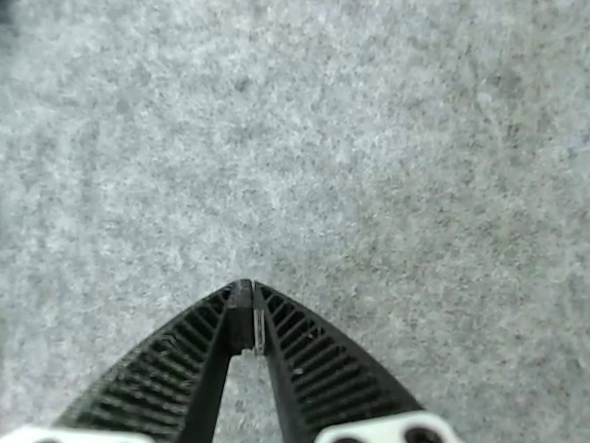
Prompt: distance camera the surface at 572,28
Measure in metres. Leave out the unit.
Response: 0.135

Prompt: Estimate the camera's range to the surface at 476,78. Measure in metres. Leave out the unit.
Response: 0.134

Prompt: please estimate depth for the surface at 415,79
Measure in metres. Leave out the unit.
Response: 0.133

Prompt: Is the surface at 480,211 in excess of 0.11 metres from the lens? True or false?
Response: true

Prompt: Where along the depth axis is the surface at 105,356, counting from the camera? Measure in metres. Leave out the unit.
Response: 0.131

Prompt: Distance of the surface at 480,211 relative to the surface at 430,371? Measure in metres. Leave out the unit.
Response: 0.047

